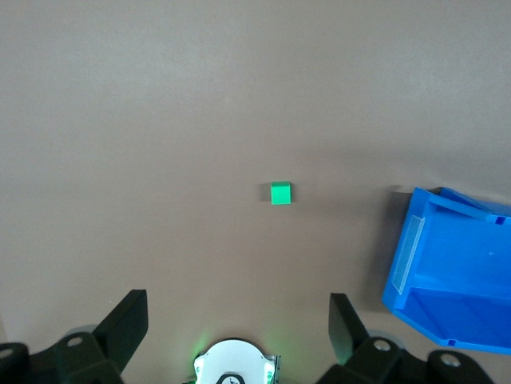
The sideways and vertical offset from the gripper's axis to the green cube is 5.3cm to the right and 3.9cm up.
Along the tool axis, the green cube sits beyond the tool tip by 40.8cm.
